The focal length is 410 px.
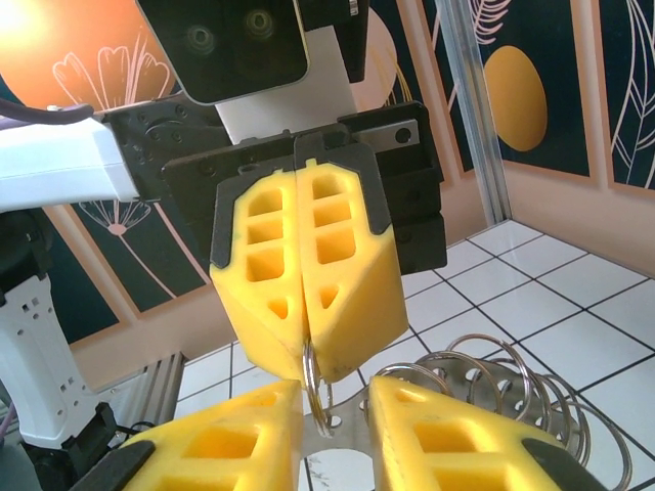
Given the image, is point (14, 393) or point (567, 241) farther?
point (567, 241)

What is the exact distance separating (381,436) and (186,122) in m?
0.205

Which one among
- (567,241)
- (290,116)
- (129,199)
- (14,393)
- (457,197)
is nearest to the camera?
(290,116)

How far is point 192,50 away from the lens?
11.9 cm

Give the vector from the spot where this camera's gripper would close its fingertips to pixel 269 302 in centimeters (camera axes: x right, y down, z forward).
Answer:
(-1.6, -2.1, 0.7)

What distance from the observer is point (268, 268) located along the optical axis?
0.369ft

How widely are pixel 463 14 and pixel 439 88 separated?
0.407 ft

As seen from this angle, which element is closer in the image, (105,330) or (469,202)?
(105,330)

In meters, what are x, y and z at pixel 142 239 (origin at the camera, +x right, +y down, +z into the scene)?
(-0.336, -0.018, 0.734)

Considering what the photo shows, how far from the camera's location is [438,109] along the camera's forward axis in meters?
0.771

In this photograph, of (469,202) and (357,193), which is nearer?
(357,193)

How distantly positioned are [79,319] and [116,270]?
4.83 inches

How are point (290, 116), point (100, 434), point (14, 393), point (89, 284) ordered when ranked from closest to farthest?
point (290, 116) < point (14, 393) < point (100, 434) < point (89, 284)

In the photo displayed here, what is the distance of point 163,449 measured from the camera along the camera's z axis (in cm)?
6.2

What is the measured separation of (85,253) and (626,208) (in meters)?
0.867

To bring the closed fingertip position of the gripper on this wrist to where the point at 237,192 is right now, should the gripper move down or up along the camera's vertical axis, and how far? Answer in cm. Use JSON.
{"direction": "up", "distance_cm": 5.2}

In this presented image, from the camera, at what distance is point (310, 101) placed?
5.96 inches

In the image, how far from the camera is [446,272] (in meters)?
0.719

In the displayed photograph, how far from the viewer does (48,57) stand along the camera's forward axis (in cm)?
61.4

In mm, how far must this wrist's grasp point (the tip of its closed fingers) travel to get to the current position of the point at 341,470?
411

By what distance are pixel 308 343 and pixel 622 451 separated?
1.319 feet

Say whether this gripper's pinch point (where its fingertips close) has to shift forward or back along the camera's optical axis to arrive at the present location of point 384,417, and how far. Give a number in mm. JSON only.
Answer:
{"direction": "back", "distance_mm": 22}

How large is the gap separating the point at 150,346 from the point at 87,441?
13.84 inches

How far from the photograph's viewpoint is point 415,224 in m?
0.164

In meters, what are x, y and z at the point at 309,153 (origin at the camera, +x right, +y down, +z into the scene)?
(-0.006, -0.032, 0.134)

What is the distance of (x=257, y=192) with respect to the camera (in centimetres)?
12.6

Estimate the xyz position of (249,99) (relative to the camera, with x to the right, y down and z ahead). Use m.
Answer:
(-0.029, -0.055, 0.149)
